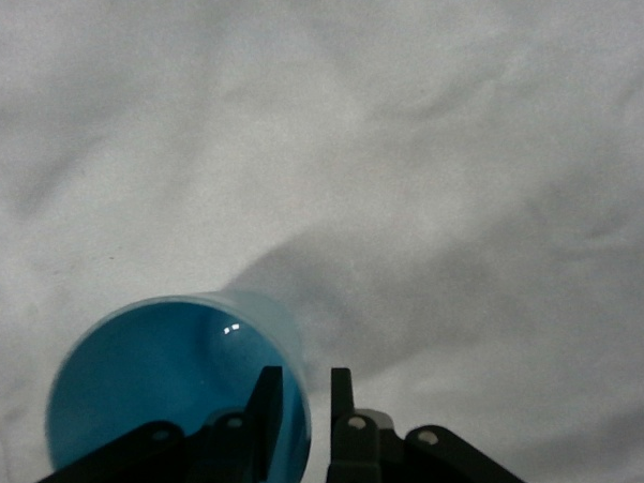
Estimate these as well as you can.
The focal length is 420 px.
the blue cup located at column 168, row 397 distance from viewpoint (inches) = 6.5
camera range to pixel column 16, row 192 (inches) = 7.9
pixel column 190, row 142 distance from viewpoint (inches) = 7.8
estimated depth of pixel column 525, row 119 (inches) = 7.5
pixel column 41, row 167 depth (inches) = 7.9
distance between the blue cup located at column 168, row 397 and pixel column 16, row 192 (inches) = 5.0
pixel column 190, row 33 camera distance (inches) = 7.8
